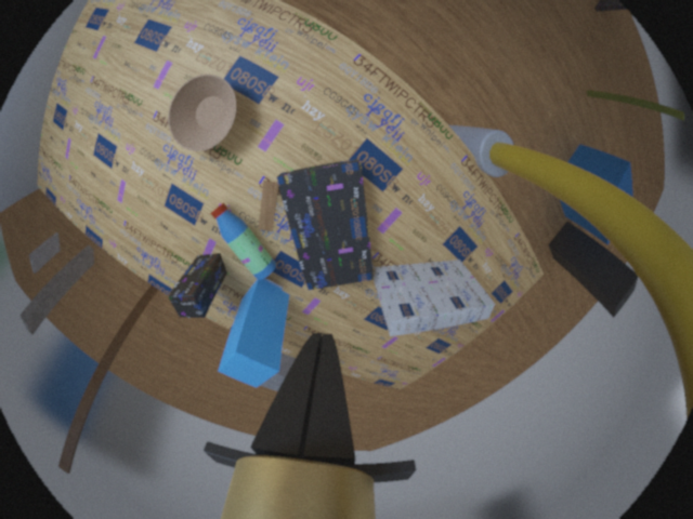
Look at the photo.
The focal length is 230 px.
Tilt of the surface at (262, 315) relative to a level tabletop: 90°
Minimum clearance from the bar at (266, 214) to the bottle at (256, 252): 1.2 cm
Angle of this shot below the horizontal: 58°
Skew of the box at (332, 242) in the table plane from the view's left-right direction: 82°
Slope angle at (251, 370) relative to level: 0°
